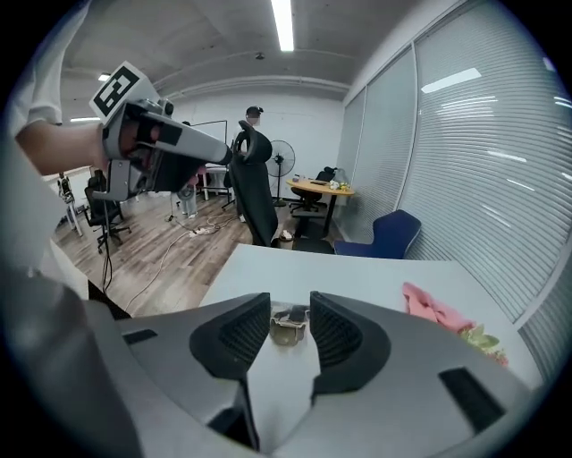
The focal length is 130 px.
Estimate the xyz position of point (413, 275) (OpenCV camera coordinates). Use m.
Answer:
(0.385, 0.150, 0.325)

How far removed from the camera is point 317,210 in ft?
9.830

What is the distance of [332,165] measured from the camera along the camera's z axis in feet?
9.277

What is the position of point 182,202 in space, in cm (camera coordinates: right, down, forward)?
(-190.0, -45.1, 201.4)

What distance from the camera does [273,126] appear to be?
8.537 feet

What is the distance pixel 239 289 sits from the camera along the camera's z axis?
264 mm

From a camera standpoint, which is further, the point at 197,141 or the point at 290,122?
the point at 290,122

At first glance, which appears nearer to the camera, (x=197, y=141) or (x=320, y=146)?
(x=197, y=141)

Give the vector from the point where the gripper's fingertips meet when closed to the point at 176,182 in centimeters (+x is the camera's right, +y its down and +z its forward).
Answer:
(-15.0, -11.5, 4.4)

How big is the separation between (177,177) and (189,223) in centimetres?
232.0

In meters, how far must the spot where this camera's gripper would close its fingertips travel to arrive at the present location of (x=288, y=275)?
0.217

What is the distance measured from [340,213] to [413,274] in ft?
7.169

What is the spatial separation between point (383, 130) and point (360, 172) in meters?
0.642

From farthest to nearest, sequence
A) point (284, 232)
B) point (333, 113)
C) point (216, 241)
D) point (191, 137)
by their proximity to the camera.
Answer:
point (333, 113), point (216, 241), point (284, 232), point (191, 137)

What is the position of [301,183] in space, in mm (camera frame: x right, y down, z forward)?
(152, -589, 1751)

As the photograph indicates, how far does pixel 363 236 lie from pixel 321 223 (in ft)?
3.863

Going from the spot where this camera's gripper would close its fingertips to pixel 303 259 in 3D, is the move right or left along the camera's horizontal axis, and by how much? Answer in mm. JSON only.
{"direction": "right", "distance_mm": 44}

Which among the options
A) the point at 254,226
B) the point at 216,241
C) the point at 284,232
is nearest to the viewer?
the point at 254,226

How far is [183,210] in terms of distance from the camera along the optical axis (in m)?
2.123

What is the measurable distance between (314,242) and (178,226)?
6.822 ft

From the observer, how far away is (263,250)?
0.391 meters

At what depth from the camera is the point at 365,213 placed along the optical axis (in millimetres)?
1514

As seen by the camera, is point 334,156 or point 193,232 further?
point 334,156

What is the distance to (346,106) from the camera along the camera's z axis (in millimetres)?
2120

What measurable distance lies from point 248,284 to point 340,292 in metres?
0.205

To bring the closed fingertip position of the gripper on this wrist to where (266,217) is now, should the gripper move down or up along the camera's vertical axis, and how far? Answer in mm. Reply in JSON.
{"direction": "up", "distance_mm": 104}

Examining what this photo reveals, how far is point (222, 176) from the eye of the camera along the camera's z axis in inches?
121.50
